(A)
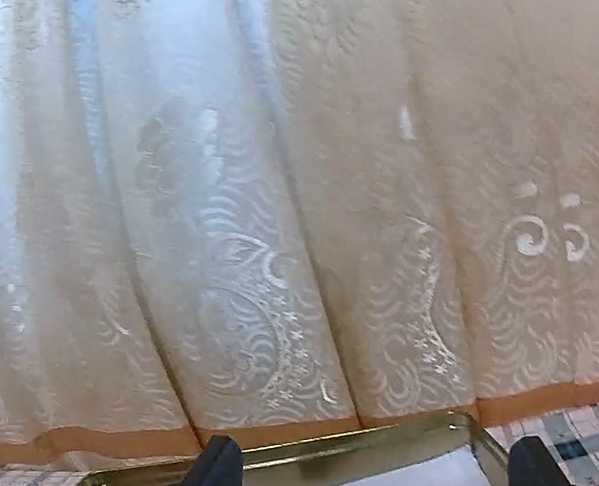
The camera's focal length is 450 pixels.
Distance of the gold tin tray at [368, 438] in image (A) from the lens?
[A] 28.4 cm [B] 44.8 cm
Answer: A
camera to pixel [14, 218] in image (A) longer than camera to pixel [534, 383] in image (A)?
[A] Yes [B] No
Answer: A
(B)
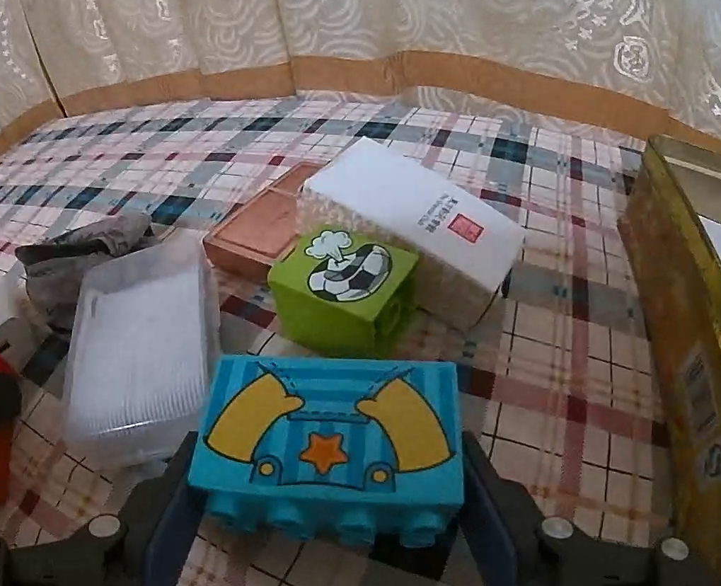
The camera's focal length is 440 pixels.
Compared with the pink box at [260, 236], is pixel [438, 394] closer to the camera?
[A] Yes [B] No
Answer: A
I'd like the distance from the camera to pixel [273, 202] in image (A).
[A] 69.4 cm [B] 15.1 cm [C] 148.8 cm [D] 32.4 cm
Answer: D
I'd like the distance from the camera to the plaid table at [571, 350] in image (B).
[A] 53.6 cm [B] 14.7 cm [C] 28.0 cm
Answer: B
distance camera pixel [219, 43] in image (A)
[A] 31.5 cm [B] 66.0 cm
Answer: A
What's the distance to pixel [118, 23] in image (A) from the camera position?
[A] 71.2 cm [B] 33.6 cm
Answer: B
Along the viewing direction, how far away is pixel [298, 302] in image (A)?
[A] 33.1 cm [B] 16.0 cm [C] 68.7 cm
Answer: A
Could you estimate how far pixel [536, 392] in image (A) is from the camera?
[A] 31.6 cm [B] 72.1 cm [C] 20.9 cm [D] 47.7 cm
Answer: A
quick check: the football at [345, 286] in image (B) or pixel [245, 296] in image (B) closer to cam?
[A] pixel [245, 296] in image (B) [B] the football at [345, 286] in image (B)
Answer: B
